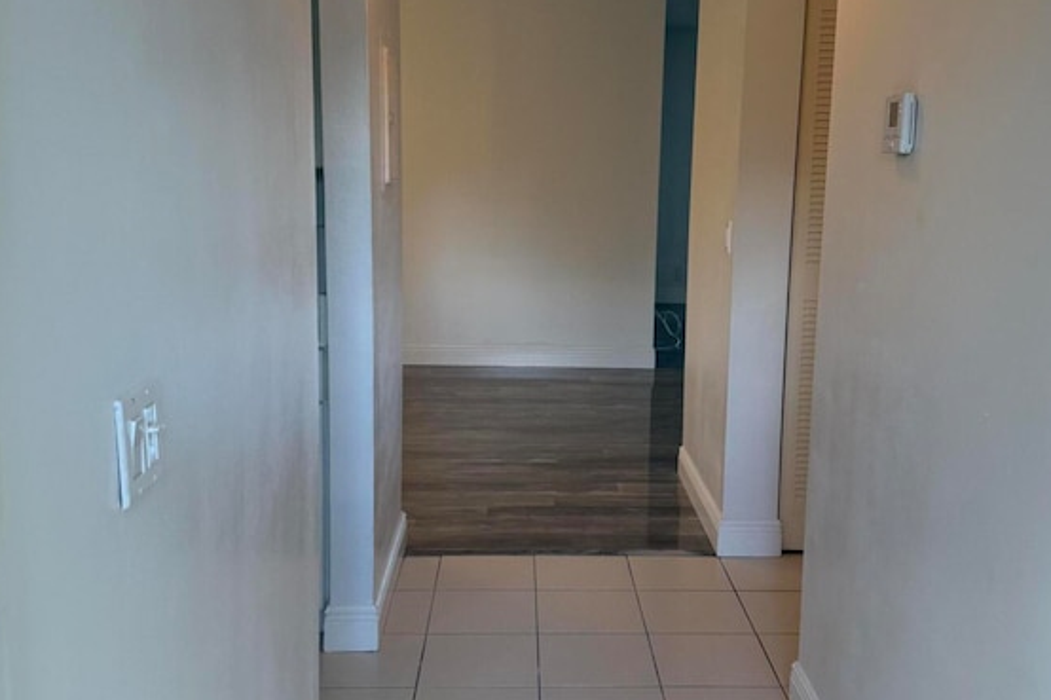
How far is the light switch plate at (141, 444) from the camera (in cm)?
107.1
